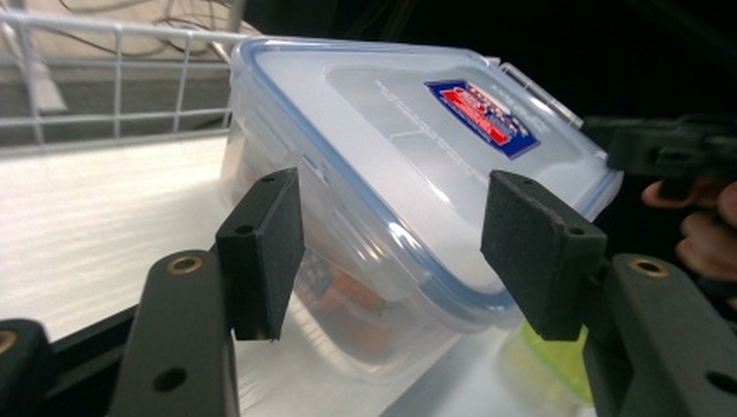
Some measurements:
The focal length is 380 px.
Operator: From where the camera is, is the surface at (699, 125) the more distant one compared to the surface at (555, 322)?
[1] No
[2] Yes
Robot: [2]
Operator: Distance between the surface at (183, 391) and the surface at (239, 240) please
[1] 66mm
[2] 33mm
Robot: [2]
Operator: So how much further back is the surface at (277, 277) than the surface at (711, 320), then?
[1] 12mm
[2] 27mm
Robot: [2]
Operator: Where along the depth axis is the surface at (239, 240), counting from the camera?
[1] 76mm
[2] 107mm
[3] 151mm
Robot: [1]
